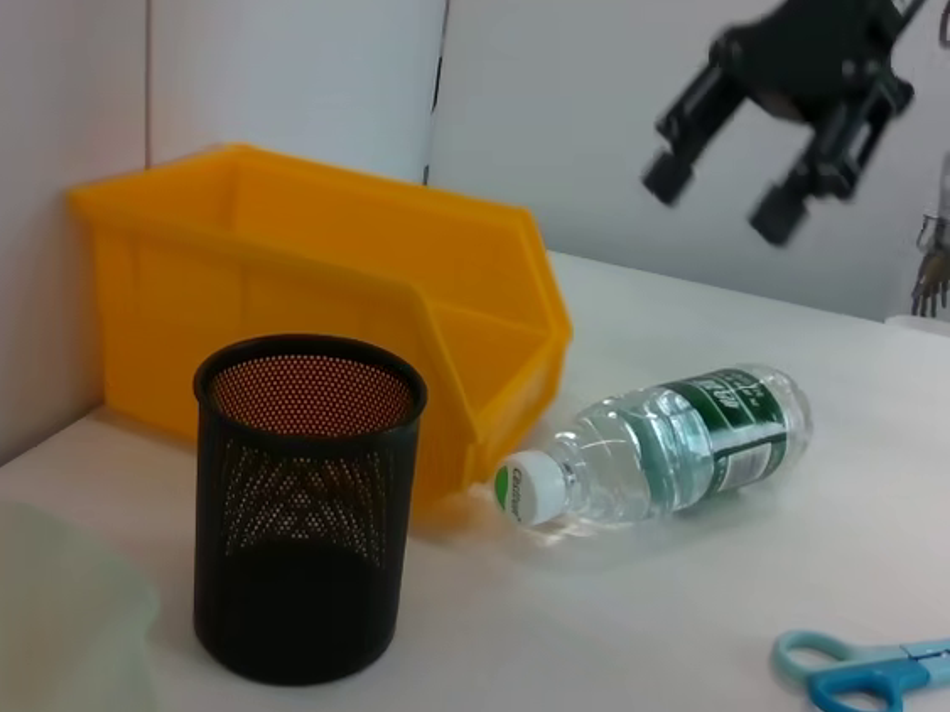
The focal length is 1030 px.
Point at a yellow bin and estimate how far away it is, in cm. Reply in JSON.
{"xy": [235, 243], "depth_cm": 44.5}
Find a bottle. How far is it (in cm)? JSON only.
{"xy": [663, 447], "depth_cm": 46.7}
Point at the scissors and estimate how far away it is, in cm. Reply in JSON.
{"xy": [885, 674], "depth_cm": 39.8}
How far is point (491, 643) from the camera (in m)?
0.405
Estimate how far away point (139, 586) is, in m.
0.334
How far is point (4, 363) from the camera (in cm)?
47.2
